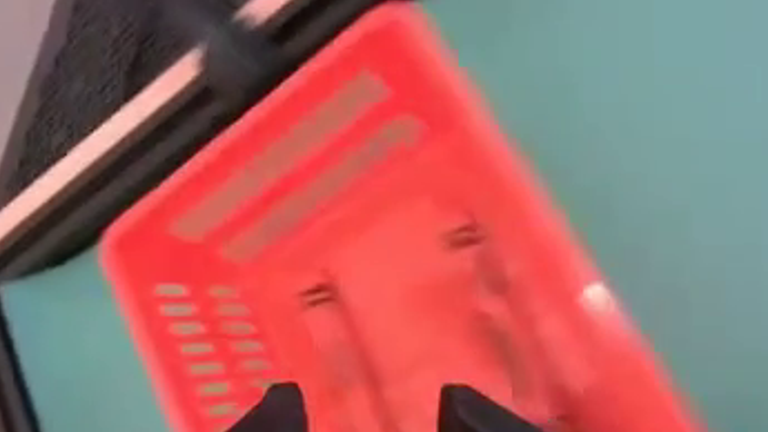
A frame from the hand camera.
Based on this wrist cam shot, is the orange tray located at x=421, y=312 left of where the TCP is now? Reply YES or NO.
NO.

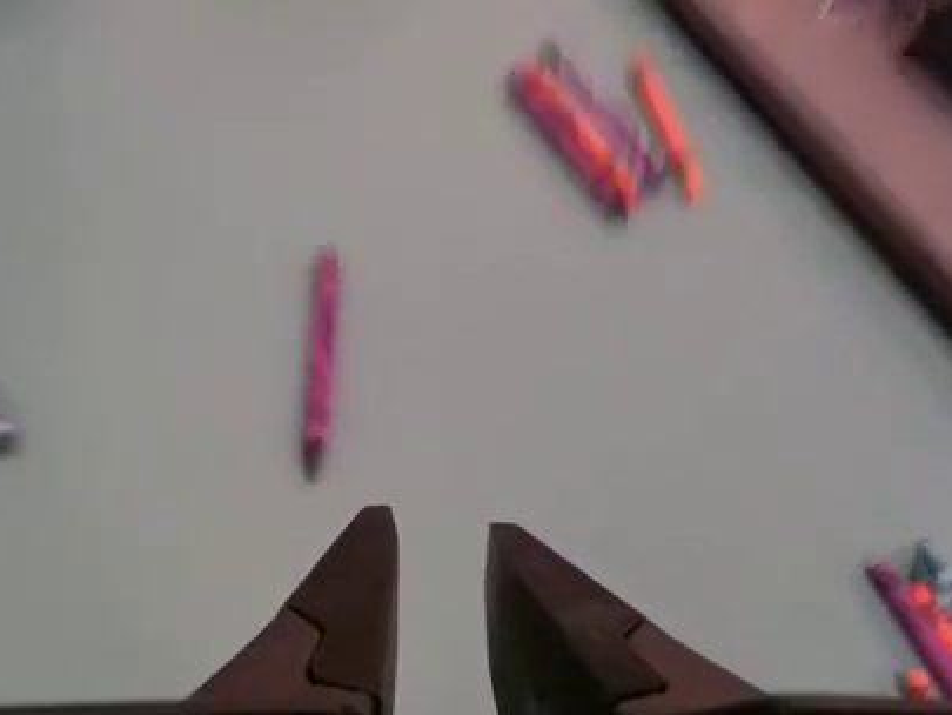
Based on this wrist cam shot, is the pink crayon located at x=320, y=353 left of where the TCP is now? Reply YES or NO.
YES.

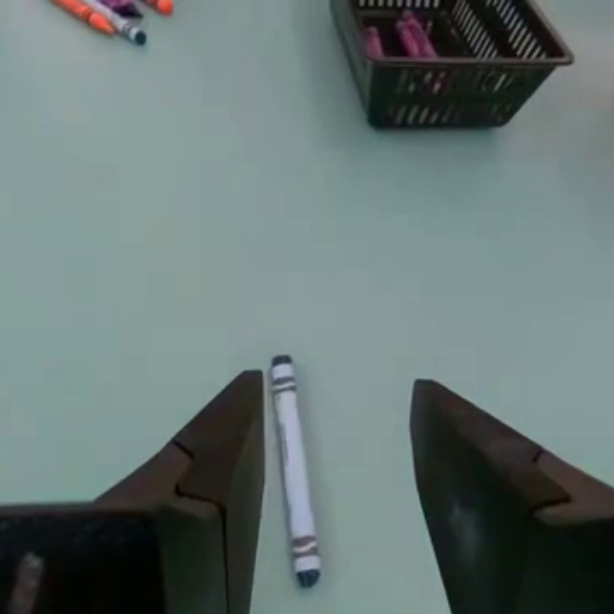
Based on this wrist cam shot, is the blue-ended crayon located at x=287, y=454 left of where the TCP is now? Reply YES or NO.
YES.

